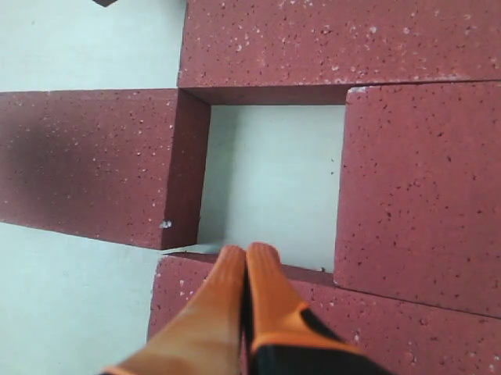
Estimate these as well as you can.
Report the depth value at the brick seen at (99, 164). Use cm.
30.7 cm
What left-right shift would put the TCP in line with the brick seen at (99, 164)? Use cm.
Left: 11.6 cm
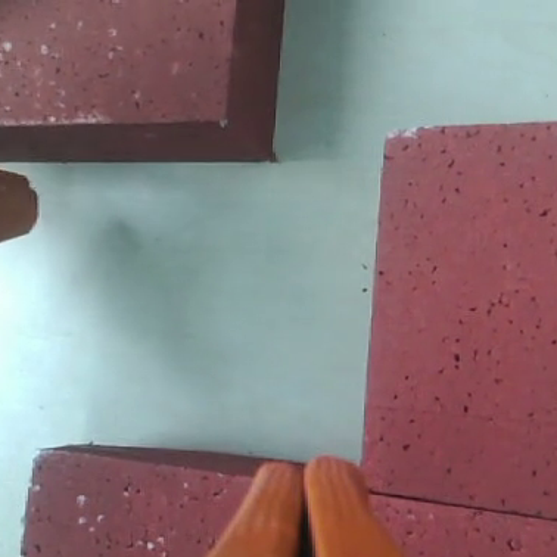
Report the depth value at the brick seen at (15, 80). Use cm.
29.3 cm
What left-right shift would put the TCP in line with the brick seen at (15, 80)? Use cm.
Left: 11.5 cm
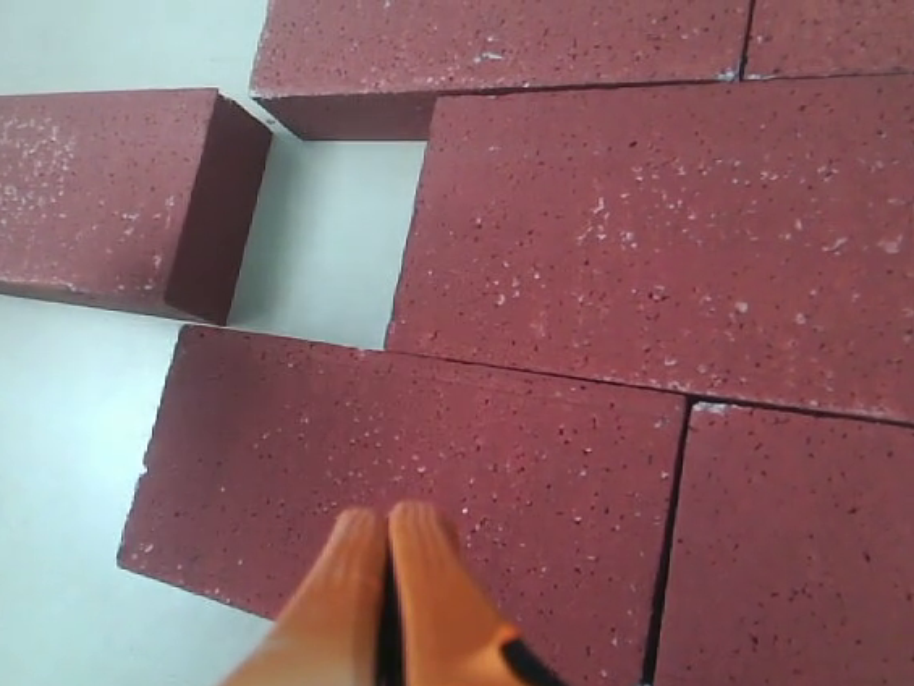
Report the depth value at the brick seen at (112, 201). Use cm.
44.5 cm
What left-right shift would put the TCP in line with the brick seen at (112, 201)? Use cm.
Left: 15.3 cm
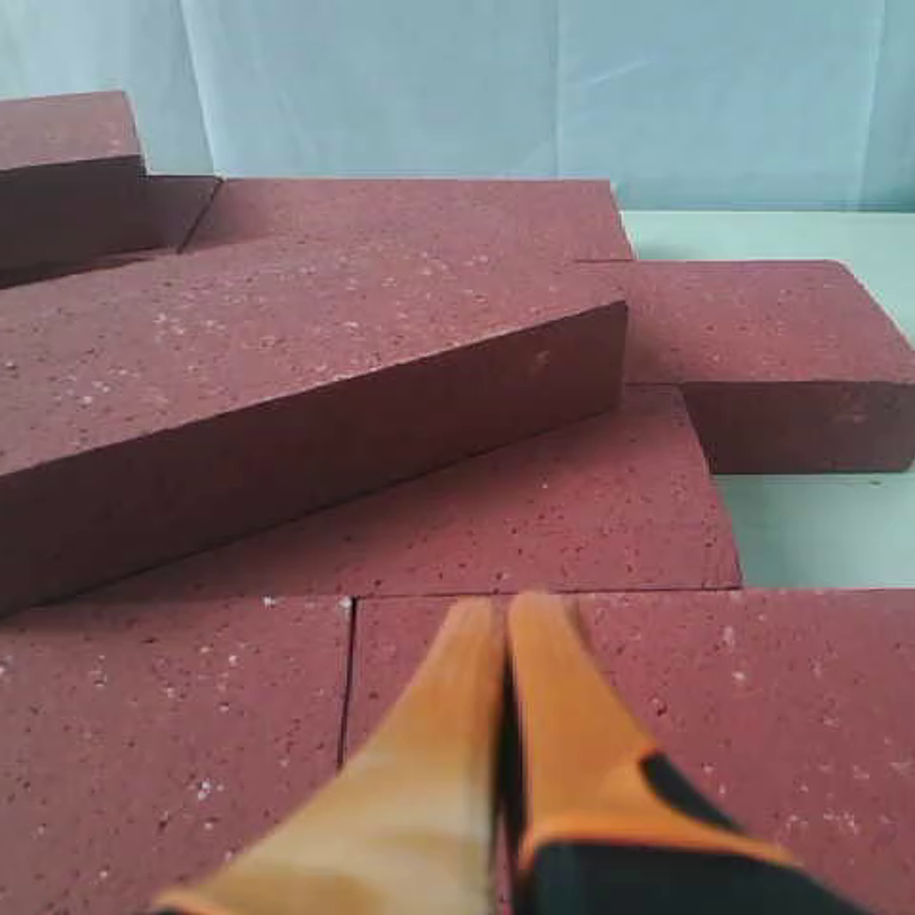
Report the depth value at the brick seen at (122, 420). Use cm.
28.0 cm
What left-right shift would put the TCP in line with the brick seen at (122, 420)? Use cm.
Left: 11.4 cm
